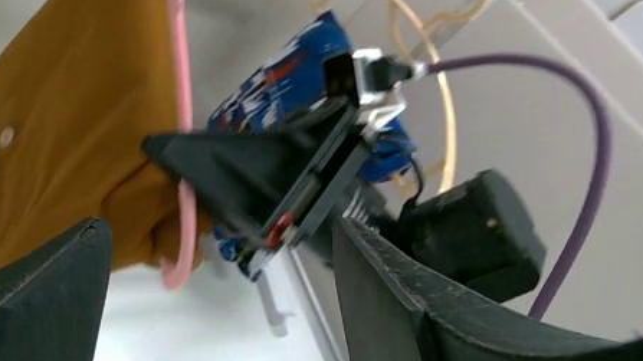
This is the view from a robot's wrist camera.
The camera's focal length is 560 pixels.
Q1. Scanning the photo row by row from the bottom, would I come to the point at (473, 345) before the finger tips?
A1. Yes

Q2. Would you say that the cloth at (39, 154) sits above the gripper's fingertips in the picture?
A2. Yes

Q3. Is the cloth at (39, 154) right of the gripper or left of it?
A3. Left

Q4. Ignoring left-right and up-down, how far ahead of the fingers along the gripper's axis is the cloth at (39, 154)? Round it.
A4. 7in

